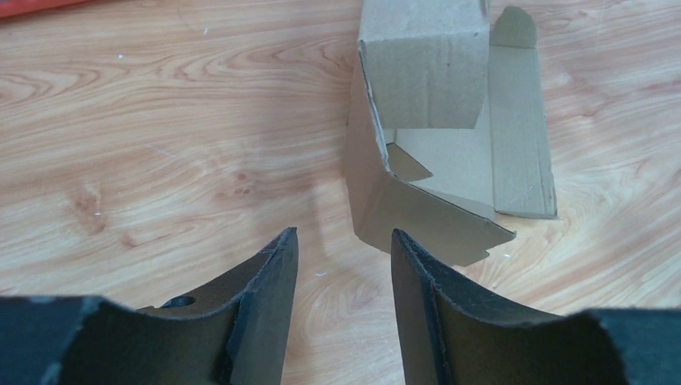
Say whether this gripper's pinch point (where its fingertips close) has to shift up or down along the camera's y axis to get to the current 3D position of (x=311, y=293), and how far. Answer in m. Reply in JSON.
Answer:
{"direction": "down", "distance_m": 0.044}

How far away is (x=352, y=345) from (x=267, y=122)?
16.5cm

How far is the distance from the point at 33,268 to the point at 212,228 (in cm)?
9.6

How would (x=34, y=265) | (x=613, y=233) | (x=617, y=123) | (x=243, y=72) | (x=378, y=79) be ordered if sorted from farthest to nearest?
(x=617, y=123), (x=613, y=233), (x=243, y=72), (x=34, y=265), (x=378, y=79)

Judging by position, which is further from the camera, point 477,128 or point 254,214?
point 477,128

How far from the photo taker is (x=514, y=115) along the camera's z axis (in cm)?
31.5

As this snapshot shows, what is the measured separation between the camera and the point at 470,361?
5.7 centimetres

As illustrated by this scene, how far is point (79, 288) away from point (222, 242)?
79 millimetres

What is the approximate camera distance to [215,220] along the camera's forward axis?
8.77 inches

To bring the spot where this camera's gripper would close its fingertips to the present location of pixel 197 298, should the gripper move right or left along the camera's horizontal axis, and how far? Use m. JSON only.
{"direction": "left", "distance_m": 0.031}

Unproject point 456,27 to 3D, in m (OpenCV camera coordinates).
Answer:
(0.041, -0.063, 0.129)

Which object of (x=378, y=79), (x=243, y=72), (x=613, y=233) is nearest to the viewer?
(x=378, y=79)

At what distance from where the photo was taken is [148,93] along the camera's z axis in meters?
0.24

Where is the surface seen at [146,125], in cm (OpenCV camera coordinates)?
(-13.6, -4.8, 23.4)

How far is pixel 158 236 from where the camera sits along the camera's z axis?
21.1cm

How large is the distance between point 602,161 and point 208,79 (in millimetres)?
352

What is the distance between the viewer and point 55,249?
19.6 cm

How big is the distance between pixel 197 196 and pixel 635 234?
1.170 ft

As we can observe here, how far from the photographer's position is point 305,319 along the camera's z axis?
21.3 cm

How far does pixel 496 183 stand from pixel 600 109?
0.17 meters

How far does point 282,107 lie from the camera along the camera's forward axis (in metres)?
0.26

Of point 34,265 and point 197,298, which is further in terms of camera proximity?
point 34,265

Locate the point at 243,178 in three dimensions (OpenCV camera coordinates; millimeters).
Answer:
(-70, -12, 237)

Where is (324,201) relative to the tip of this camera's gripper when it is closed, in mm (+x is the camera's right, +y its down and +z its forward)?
(-14, -13, 95)

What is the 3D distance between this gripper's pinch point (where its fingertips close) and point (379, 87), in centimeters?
6.6

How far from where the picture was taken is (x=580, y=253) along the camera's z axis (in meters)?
0.28

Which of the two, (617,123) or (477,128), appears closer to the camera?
(477,128)
